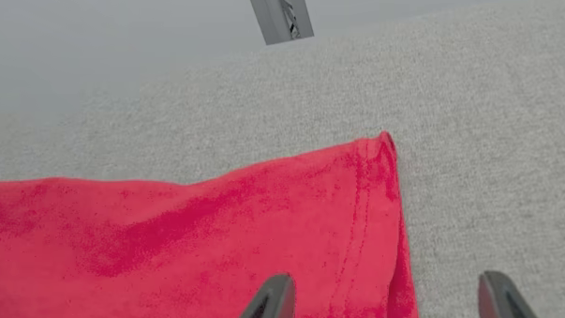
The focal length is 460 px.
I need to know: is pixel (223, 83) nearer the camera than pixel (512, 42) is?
nope
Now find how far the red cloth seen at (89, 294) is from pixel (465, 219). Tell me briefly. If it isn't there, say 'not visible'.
Somewhere around 13.3 centimetres.
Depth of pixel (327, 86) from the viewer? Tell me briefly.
26.4 centimetres.
